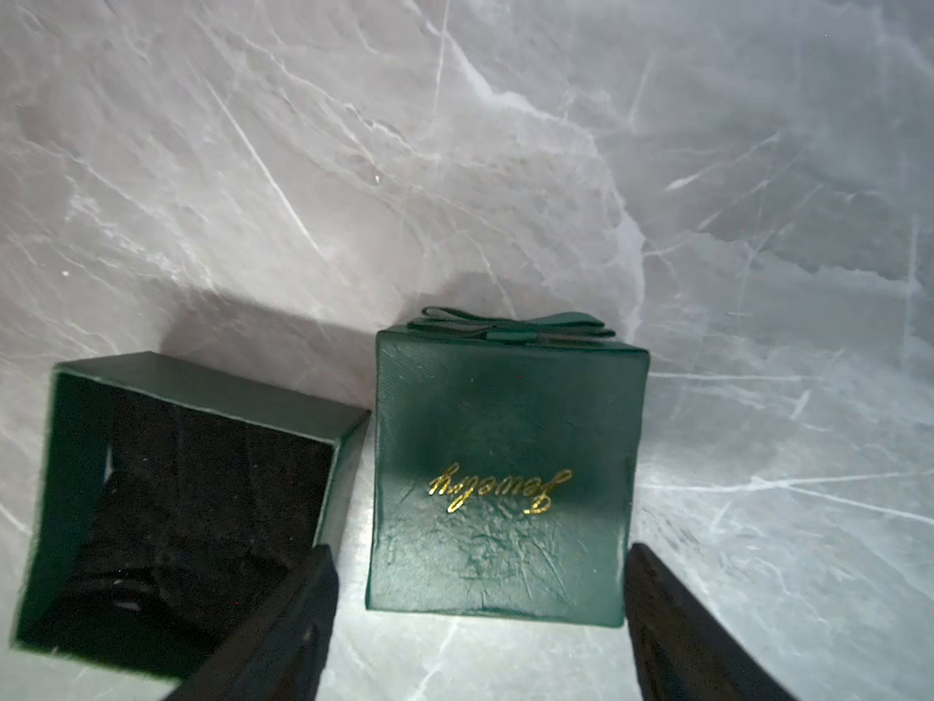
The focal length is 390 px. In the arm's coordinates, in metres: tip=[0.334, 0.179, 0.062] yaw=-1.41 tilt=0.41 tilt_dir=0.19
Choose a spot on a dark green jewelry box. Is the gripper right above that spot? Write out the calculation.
Dark green jewelry box: at (509, 405)
Where the gripper would land: (483, 506)
Error right in the image: about 0.008 m
Error up in the image: about 0.031 m
Image right, in the arm's axes = (cos(yaw), sin(yaw)) = (cos(-1.41), sin(-1.41)) = (0.160, -0.987)
Image up, in the arm's axes = (-sin(yaw), cos(yaw)) = (0.987, 0.160)
Move = error right * image right + error up * image up = 0.008 * (0.160, -0.987) + 0.031 * (0.987, 0.160) = (0.032, -0.003) m
New position = tip + move = (0.334, 0.179) + (0.032, -0.003) = (0.366, 0.176) m
Distance to move = sqrt(0.032^2 + (-0.003)^2) = 0.032 m
Lined up (within 0.02 m)? 0.032 >= 0.02, so no
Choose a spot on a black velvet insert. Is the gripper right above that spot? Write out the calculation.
Black velvet insert: at (213, 495)
Where the gripper would land: (483, 506)
Error right in the image: about -0.090 m
Error up in the image: about 0.000 m
Image right, in the arm's axes = (cos(yaw), sin(yaw)) = (cos(-1.41), sin(-1.41)) = (0.160, -0.987)
Image up, in the arm's axes = (-sin(yaw), cos(yaw)) = (0.987, 0.160)
Move = error right * image right + error up * image up = -0.090 * (0.160, -0.987) + 0.000 * (0.987, 0.160) = (-0.014, 0.089) m
New position = tip + move = (0.334, 0.179) + (-0.014, 0.089) = (0.320, 0.268) m
Distance to move = sqrt((-0.014)^2 + 0.089^2) = 0.090 m
Lined up (within 0.02 m)? 0.090 >= 0.02, so no
